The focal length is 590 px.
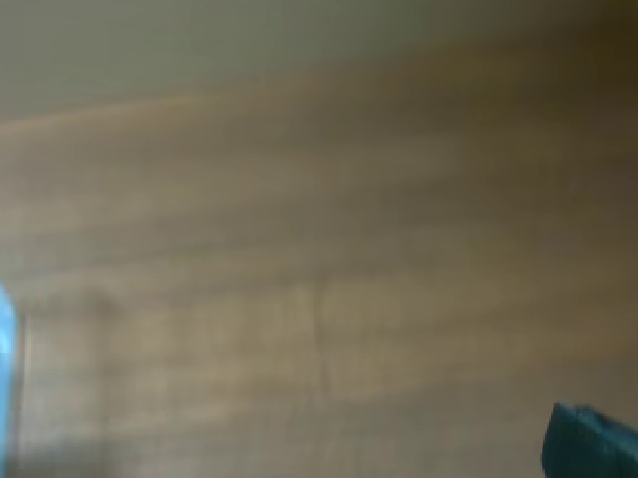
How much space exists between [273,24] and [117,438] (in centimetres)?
43.1

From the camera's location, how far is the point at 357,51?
0.66m

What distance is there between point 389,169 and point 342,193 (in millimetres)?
54

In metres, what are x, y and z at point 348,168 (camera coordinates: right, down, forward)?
(0.027, -0.068, 0.565)

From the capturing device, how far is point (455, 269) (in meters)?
0.49

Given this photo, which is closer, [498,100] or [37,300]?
[37,300]

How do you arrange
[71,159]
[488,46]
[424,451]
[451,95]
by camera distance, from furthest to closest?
[488,46], [451,95], [71,159], [424,451]

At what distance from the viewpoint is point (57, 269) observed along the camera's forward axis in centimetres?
49.8

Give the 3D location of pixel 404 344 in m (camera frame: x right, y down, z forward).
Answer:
(0.062, 0.077, 0.446)

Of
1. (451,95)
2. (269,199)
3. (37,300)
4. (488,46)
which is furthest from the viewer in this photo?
(488,46)

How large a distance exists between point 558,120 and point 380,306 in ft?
0.94

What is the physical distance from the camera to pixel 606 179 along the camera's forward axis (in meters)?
0.55

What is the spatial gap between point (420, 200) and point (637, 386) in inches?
8.57

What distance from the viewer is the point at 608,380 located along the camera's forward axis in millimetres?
425

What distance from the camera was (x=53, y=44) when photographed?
0.58 meters

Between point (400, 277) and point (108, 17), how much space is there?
383mm

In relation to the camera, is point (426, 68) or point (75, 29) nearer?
point (75, 29)

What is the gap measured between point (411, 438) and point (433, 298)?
0.371 feet

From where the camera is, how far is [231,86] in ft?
2.15

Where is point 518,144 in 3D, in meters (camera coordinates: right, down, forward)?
(0.192, -0.092, 0.579)

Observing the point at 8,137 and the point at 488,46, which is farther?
the point at 488,46

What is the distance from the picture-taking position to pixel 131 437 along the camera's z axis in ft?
1.33

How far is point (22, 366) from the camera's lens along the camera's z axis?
44.0 centimetres
